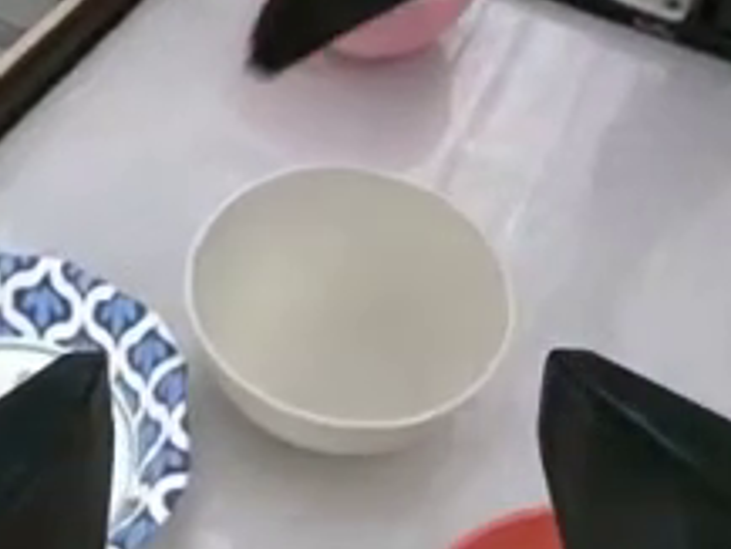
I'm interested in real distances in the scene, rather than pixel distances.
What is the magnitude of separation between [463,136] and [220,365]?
0.29 metres

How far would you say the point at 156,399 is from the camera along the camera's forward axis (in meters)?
0.52

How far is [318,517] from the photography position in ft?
1.72

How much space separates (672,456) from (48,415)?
0.159ft

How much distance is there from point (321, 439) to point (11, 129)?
30.2 centimetres

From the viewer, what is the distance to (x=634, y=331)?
0.63 metres

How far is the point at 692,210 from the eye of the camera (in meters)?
0.70

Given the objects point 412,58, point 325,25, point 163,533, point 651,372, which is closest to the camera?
point 325,25

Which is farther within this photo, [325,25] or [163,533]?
[163,533]

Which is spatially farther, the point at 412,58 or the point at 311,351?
the point at 412,58

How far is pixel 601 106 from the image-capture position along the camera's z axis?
75.4 cm

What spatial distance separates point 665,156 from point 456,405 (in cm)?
31.5

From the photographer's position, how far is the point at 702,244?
26.90 inches

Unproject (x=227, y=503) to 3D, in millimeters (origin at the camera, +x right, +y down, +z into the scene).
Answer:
(-67, 108, 520)

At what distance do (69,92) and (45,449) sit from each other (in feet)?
2.10

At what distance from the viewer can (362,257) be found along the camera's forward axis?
56.0 cm

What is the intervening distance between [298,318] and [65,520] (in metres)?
0.48

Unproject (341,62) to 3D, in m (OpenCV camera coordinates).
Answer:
(-0.018, -0.145, 0.743)

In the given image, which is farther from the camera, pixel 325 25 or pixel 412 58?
pixel 412 58

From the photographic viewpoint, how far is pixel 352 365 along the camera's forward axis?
57.3 cm

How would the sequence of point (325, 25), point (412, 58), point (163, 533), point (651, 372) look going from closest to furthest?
1. point (325, 25)
2. point (163, 533)
3. point (651, 372)
4. point (412, 58)

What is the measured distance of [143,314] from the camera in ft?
1.75

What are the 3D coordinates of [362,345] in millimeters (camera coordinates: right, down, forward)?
(-4, 36, 575)
